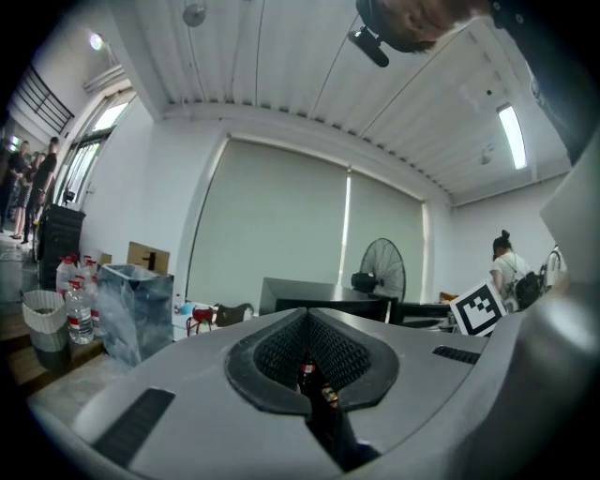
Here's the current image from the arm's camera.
1. Pixel (353, 179) and pixel (268, 148): which one is nearer to the camera?
A. pixel (268, 148)
B. pixel (353, 179)
A
2. What's the distance from my viewpoint to pixel (281, 180)?
A. 0.8 meters
B. 1.6 meters
C. 1.1 meters
B
3. What is the direct line distance between pixel (318, 169) and pixel (268, 148)?
A. 0.5 meters
B. 0.7 meters
C. 0.3 meters
B
